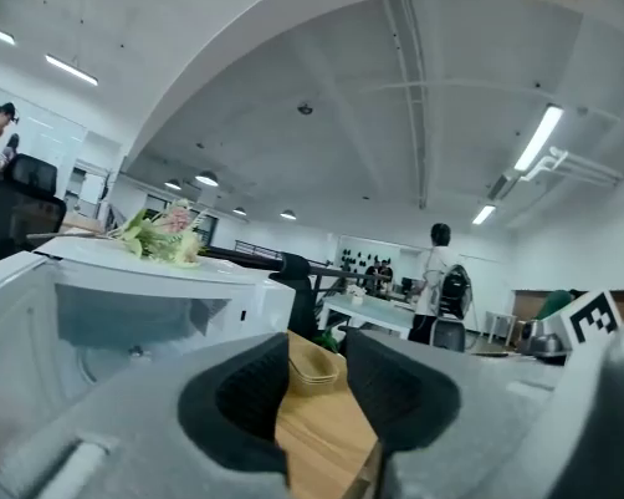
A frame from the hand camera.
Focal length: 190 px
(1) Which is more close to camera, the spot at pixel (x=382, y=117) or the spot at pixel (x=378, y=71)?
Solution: The spot at pixel (x=378, y=71).
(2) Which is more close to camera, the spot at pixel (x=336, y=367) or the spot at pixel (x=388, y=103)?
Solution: The spot at pixel (x=336, y=367).
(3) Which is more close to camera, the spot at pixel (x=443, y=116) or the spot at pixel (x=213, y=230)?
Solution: The spot at pixel (x=443, y=116).
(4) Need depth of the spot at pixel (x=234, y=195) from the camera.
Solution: About 18.4 feet.
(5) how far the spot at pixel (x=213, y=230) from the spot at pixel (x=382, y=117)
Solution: About 17.4 feet.
